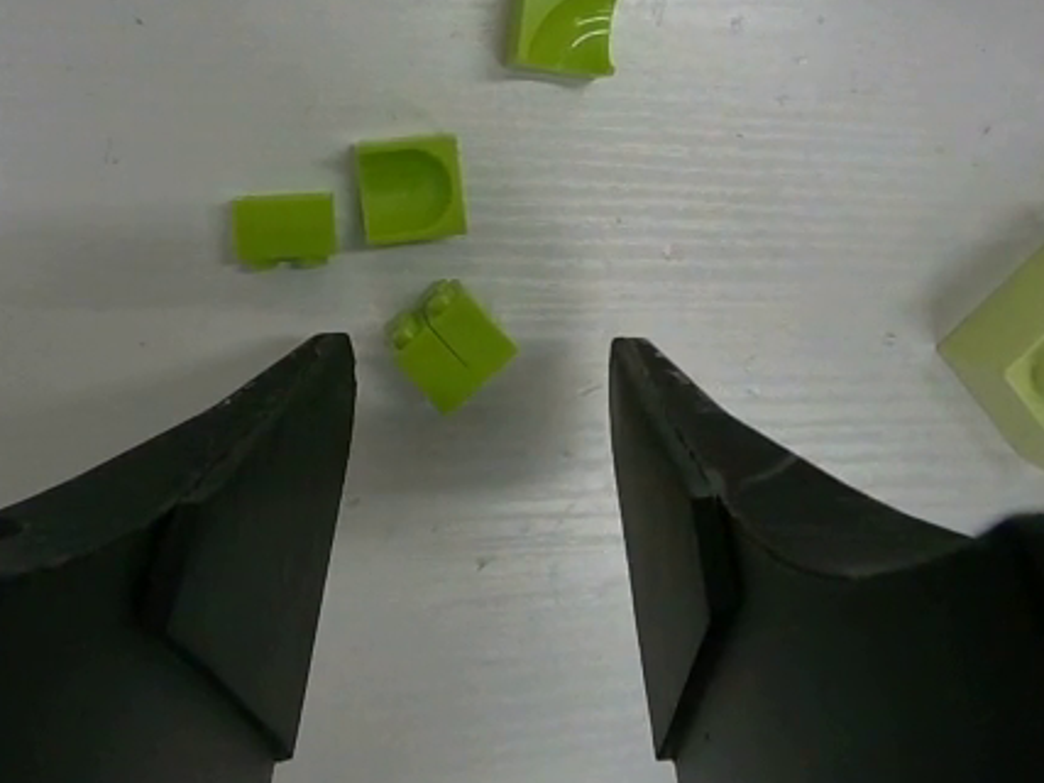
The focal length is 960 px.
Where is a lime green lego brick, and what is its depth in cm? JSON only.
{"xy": [561, 18], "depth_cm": 15.0}
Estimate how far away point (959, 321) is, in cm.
18.1
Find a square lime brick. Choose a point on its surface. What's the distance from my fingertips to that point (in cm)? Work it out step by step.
Where the fingertips would meet: at (494, 358), depth ~ 14.9 cm
Square lime brick: at (453, 348), depth ~ 15.0 cm
Forward = object depth - fingertip depth = 15.0 - 14.9 = 0.1 cm
Right of the fingertips ~ -0.6 cm
Down from the fingertips ~ -0.1 cm
Total distance = sqrt(forward**2 + right**2 + down**2) = sqrt(0.1**2 + (-0.6)**2 + (-0.1)**2) = 0.6 cm
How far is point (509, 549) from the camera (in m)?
0.171
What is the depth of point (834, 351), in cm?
17.7
